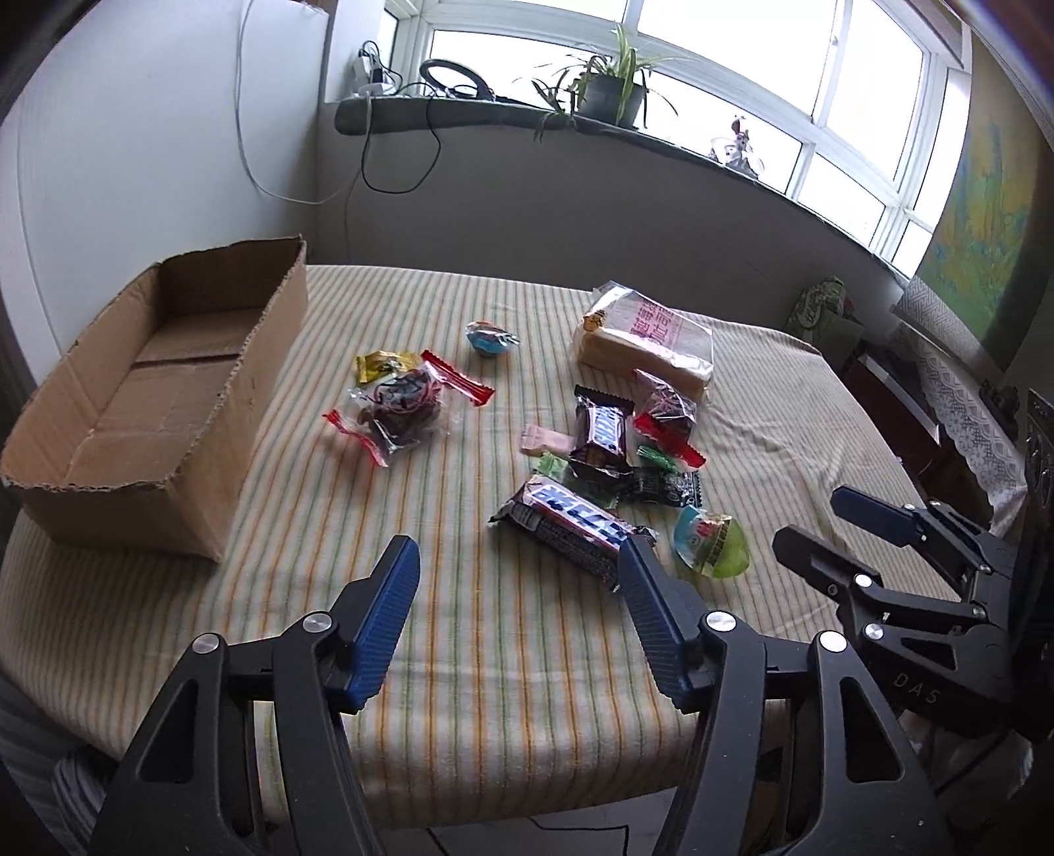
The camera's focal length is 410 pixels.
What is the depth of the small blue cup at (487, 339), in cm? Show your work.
True size ≈ 3.5 cm
Opposite edges: (465, 328), (508, 349)
Size in the image = sqrt((508 - 465)^2 + (349 - 328)^2) = 48 px
Depth = focal length * true size / size in the image = 410 * 3.5 / 48 = 29.9 cm
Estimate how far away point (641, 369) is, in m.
0.292
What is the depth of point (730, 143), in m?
0.694
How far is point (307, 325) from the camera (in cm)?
28.9
